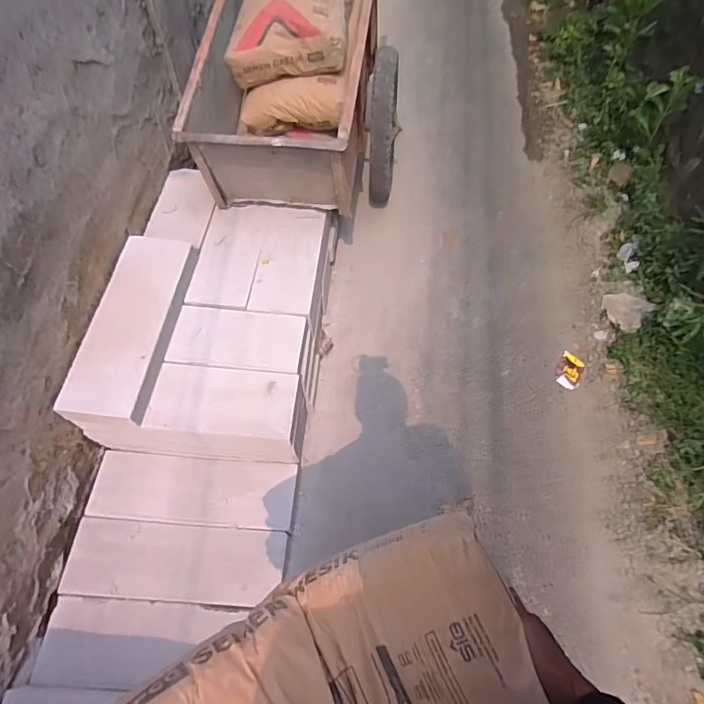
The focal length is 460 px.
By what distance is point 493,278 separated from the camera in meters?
1.766

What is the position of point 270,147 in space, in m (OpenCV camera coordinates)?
(-0.230, -0.578, 1.323)

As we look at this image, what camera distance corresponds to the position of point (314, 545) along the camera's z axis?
134.7 cm

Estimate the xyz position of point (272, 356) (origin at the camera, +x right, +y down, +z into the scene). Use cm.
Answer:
(-23.1, 1.4, 134.6)

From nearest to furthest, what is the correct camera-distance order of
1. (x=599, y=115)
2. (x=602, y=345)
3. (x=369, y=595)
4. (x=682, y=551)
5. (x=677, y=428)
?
(x=369, y=595)
(x=682, y=551)
(x=677, y=428)
(x=602, y=345)
(x=599, y=115)

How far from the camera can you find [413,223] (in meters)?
1.959

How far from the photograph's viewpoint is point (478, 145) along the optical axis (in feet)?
6.978

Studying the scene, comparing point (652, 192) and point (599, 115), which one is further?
point (599, 115)

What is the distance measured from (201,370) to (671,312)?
1.609 m

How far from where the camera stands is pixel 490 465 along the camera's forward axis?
4.666 feet

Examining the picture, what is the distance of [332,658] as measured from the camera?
527 millimetres

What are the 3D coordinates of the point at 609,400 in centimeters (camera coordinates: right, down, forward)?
(88.5, 16.8, 155.9)

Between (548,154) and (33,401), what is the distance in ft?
7.335

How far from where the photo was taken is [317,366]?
1.613 meters

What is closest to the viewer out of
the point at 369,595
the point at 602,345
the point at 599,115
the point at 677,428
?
the point at 369,595

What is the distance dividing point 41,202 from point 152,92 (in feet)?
2.122

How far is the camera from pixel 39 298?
110.0cm

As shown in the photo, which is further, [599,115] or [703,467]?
[599,115]

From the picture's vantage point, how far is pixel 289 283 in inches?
57.55

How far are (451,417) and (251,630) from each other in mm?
1048

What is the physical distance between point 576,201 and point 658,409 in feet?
3.220

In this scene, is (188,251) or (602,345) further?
(602,345)

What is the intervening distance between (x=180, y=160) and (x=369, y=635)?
69.38 inches
